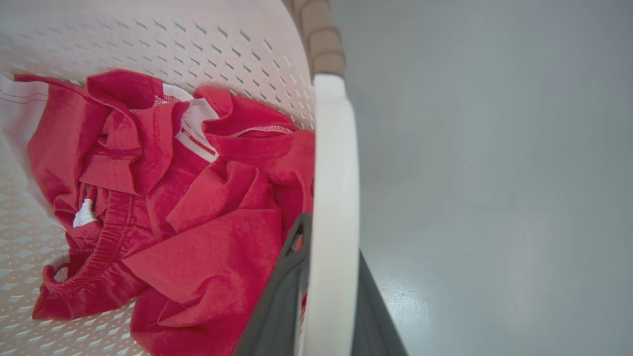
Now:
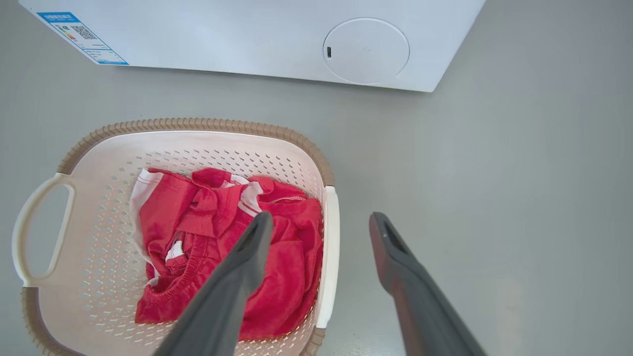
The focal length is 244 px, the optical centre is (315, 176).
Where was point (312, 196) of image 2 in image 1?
[306, 125]
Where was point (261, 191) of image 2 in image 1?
[214, 113]
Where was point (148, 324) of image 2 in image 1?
[57, 321]
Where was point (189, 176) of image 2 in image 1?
[88, 88]
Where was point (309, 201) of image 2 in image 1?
[297, 137]
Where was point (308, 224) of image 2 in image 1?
[293, 179]
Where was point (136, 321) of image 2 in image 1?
[36, 317]
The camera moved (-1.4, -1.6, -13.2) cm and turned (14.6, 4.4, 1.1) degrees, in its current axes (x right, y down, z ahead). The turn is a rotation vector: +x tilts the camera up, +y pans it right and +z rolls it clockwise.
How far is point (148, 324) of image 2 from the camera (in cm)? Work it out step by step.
Same point in image 1: (57, 321)
Lens distortion: too large to triangulate
Estimated depth ~ 24.2 cm
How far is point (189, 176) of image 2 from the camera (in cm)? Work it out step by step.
Same point in image 1: (88, 88)
Lens distortion: too large to triangulate
Estimated depth ~ 28.1 cm
